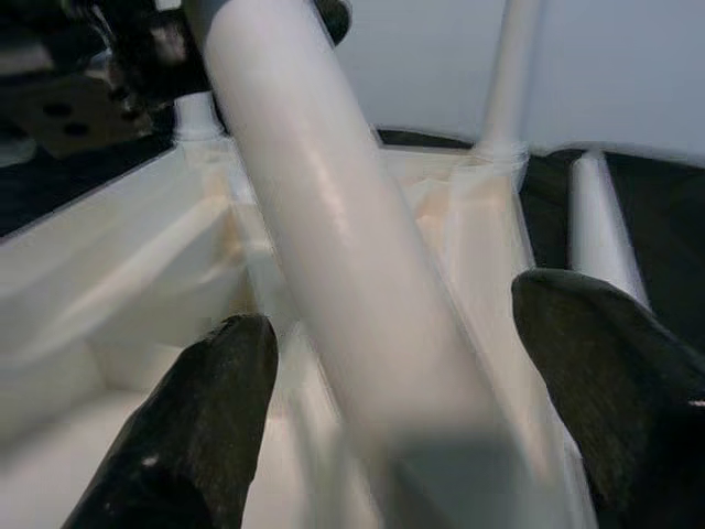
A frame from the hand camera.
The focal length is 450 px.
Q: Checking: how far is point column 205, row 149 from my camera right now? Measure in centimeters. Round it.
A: 43 centimeters.
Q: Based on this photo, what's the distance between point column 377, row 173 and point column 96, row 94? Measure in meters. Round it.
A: 0.07 meters.
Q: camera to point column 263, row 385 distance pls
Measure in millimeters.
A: 94 millimeters.
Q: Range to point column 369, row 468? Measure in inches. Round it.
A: 4 inches.
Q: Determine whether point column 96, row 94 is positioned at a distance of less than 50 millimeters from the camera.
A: No.
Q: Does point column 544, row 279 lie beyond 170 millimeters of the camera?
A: No.
